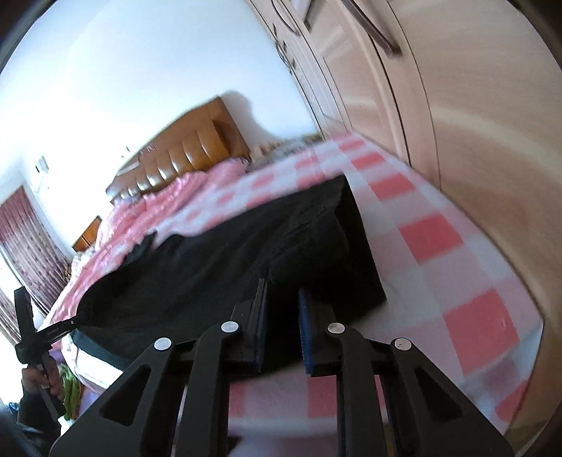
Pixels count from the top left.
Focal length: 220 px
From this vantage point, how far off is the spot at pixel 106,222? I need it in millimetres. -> 1539 millimetres
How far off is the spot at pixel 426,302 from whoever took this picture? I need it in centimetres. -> 14.0 centimetres
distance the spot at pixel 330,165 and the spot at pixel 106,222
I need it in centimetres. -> 208.8 centimetres
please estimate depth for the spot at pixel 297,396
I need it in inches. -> 5.2 inches
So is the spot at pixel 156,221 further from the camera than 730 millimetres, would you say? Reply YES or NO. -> YES
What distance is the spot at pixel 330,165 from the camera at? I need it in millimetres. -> 410 millimetres
